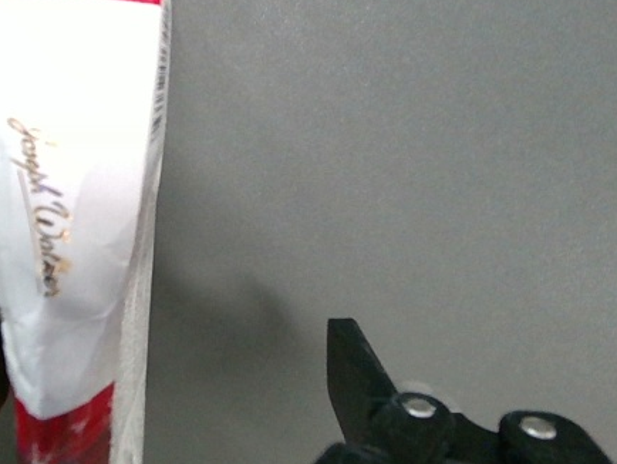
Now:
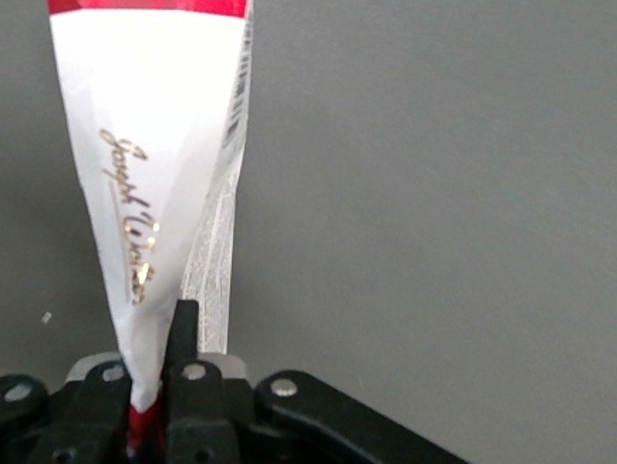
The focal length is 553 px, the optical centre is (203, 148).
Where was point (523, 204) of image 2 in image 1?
[587, 292]
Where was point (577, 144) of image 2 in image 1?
out of view
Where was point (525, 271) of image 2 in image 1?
[587, 375]
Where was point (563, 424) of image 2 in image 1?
out of view
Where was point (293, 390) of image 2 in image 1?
on the gripper
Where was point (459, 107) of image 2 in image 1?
[513, 170]
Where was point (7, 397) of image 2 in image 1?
on the gripper
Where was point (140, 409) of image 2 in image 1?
on the gripper
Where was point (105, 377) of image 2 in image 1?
on the gripper
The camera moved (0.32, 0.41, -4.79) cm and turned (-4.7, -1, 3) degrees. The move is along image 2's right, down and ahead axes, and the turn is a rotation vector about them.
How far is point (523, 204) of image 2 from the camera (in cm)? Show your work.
Same point in image 1: (587, 292)
Lens distortion: small
With the camera's turn undone = (587, 292) rotated by (4.7, 1, -3) degrees = (601, 226)
Shift in x = 601 - 523 = 78 px
Pixels from centre = 601 - 203 = 398 px
Depth = (focal length * move right - pixels from centre * move ahead) / shift = (553 * 0.32 - 398 * (-4.79)) / 78 = (176.96 - (-1906.42)) / 78 = 2083.38 / 78 = 26.7 cm
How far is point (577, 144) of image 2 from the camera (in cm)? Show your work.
Same point in image 1: out of view, so can't triangulate
Depth by eye ≈ 26.1 cm
